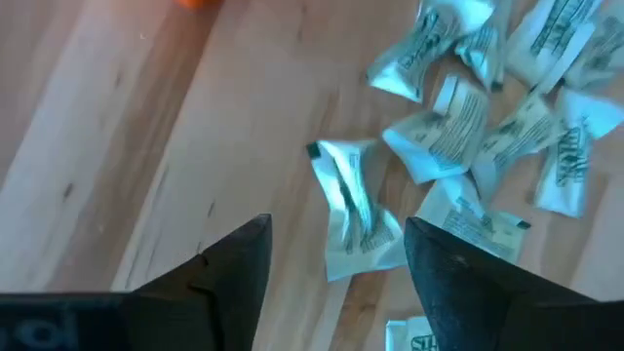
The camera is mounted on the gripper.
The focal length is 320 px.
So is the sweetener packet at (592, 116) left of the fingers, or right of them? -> right
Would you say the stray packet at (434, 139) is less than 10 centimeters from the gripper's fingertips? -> yes
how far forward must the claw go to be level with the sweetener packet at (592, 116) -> 5.9 centimeters
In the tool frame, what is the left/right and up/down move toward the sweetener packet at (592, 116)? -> 12.6 centimeters right / 3.2 centimeters up
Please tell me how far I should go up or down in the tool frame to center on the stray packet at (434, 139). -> 2.6 centimeters up
